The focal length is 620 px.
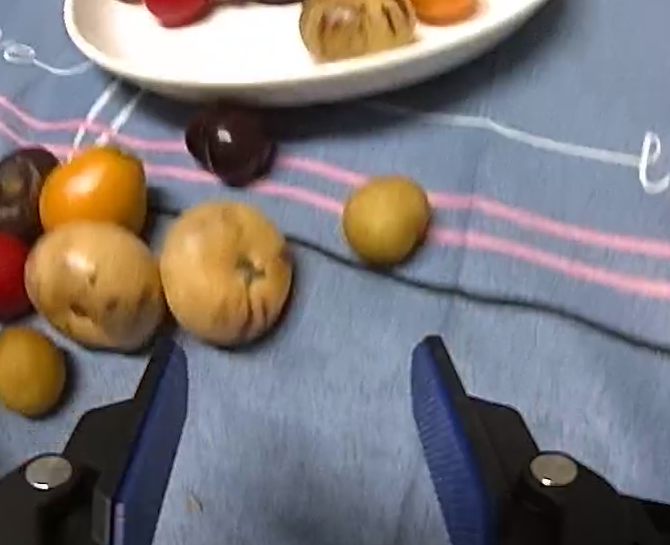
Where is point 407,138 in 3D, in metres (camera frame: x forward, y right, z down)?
(0.225, 0.028, -0.050)

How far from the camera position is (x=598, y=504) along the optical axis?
0.238 feet

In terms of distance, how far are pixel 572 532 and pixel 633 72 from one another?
8.47 inches

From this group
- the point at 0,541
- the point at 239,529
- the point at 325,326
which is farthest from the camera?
the point at 325,326

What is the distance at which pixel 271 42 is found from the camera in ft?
0.869

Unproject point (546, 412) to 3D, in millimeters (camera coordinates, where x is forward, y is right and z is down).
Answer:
(156, 57, 39)

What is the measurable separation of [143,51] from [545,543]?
27.4cm

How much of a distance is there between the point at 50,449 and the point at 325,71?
0.153 metres

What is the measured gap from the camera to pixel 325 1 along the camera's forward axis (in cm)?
21.8

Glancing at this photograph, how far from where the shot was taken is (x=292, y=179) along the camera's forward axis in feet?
0.727

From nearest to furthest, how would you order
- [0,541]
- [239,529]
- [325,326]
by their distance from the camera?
[0,541] → [239,529] → [325,326]

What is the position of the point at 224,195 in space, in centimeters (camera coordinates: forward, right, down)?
(22.1, -4.1, -2.8)

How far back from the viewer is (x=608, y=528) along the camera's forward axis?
0.068 m

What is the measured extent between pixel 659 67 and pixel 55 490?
257 mm

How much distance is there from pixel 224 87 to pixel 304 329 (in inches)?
3.50

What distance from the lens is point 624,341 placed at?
0.536 ft

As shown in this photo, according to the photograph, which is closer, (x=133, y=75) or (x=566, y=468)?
(x=566, y=468)

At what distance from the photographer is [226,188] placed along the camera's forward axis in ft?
0.731

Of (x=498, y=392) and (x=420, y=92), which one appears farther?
(x=420, y=92)

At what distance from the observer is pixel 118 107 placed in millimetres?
257

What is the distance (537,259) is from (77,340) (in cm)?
14.8

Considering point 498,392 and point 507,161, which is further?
point 507,161

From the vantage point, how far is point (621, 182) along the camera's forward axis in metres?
0.196
